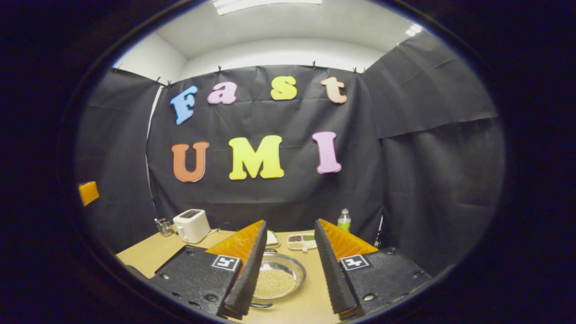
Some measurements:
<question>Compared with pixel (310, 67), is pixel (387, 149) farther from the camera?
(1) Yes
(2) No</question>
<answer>(2) No</answer>
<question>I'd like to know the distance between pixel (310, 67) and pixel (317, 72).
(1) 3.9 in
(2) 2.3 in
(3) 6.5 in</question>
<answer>(1) 3.9 in</answer>
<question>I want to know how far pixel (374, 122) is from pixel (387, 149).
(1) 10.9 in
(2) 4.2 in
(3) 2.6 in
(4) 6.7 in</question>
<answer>(1) 10.9 in</answer>
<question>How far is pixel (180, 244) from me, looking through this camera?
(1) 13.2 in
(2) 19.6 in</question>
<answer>(2) 19.6 in</answer>
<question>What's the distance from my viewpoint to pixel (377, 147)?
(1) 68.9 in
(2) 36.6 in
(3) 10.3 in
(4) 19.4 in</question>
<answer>(2) 36.6 in</answer>
